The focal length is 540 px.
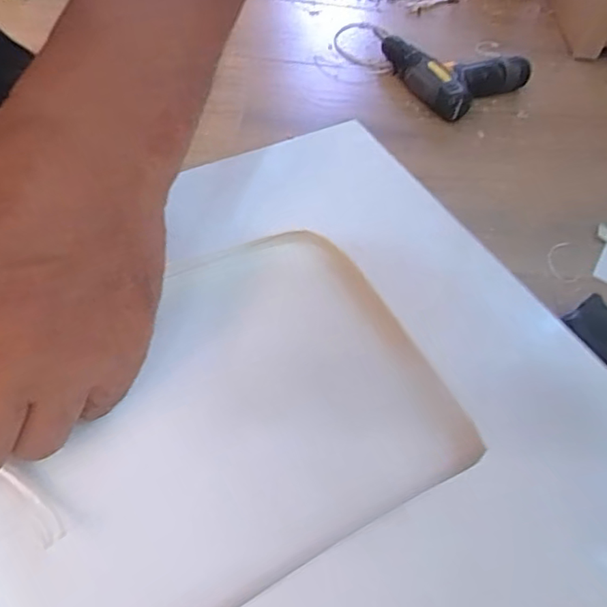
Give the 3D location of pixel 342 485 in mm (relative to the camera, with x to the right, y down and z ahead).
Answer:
(15, 72, 215)

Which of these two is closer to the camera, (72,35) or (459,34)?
(72,35)

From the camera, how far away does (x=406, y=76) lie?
84.0cm

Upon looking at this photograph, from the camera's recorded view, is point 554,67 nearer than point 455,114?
No

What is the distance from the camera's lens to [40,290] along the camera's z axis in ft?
0.535

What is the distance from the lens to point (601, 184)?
790 mm

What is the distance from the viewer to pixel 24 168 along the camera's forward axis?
166 millimetres

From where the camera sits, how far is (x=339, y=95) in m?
0.858

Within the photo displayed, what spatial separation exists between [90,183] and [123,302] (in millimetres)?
40

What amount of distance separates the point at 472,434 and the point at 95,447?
14.6 centimetres

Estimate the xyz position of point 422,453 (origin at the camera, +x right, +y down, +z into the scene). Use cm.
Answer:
(4.7, 5.9, 21.2)

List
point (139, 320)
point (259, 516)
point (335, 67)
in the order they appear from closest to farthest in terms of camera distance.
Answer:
1. point (139, 320)
2. point (259, 516)
3. point (335, 67)

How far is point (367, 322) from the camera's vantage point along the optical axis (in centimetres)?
24.3

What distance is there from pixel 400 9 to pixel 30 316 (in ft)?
3.364

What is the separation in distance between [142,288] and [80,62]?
77 mm

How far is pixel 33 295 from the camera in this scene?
16.1cm

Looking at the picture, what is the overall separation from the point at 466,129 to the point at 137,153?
718 millimetres

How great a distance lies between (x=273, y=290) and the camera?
25.4 cm

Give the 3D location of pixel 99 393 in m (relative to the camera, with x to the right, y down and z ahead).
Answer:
(-0.072, 0.032, 0.191)

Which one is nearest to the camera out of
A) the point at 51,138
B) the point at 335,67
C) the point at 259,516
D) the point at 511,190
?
the point at 51,138

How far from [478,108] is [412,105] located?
105mm

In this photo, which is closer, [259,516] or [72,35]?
[72,35]

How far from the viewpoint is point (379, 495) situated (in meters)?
0.212
